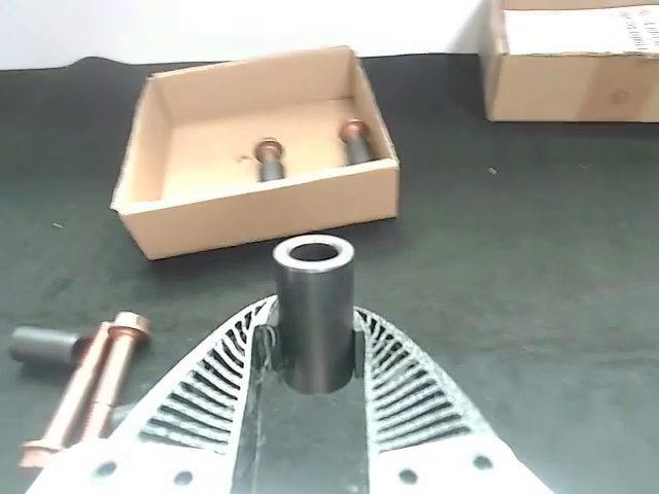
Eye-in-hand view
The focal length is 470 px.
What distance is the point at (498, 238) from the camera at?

about 28.1 centimeters

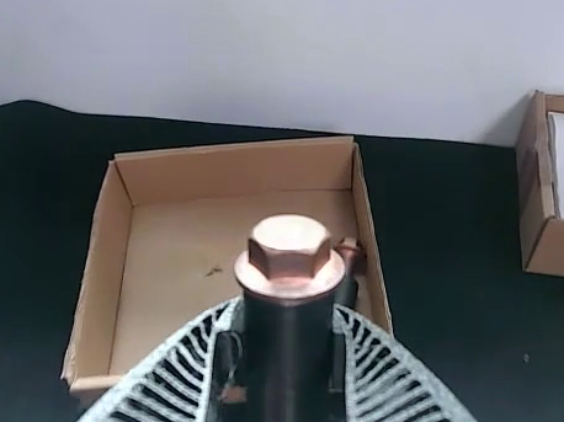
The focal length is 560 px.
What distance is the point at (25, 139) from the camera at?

about 47.5 centimeters

